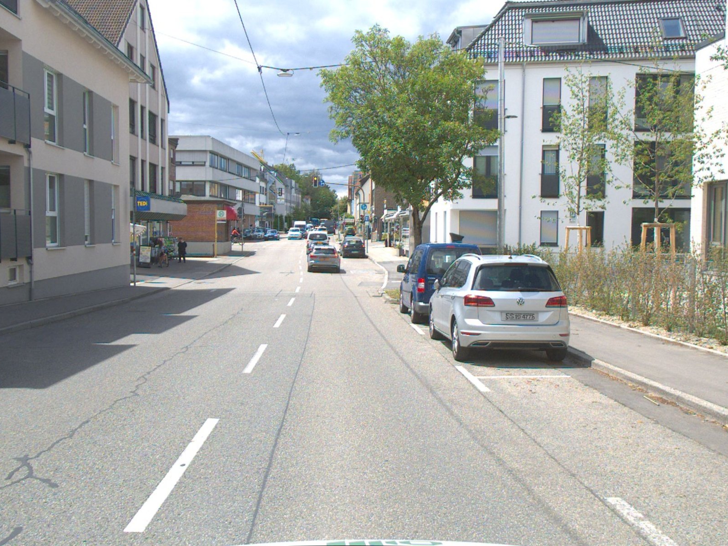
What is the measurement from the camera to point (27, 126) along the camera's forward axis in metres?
18.9

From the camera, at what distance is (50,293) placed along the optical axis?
69.5 feet

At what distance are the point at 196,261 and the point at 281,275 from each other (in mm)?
14963

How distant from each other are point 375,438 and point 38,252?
1665 cm

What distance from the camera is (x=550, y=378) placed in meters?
9.82

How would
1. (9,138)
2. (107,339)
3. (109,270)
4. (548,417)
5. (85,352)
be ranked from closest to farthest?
1. (548,417)
2. (85,352)
3. (107,339)
4. (9,138)
5. (109,270)

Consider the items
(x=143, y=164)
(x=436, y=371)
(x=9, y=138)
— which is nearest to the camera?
(x=436, y=371)

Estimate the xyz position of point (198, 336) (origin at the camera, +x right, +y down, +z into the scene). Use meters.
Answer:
(-3.11, 1.13, 13.71)

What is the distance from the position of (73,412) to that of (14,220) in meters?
13.0

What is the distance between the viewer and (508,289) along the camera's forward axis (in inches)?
449

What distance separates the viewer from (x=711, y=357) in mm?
10677

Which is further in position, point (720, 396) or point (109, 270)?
point (109, 270)

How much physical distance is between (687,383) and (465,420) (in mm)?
3200

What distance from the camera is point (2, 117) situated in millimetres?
17591

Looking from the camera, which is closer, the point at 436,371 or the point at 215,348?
the point at 436,371

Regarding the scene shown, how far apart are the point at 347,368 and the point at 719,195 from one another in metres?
19.7

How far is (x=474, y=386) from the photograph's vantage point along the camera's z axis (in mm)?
9203

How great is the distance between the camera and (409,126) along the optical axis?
21917mm

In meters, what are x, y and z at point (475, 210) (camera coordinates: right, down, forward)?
(5.51, -2.92, 36.45)

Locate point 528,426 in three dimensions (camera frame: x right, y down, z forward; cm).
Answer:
(157, 140, 708)

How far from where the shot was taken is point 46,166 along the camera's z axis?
20.8 m

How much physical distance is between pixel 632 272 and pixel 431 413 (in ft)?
28.0

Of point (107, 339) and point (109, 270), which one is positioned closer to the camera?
point (107, 339)
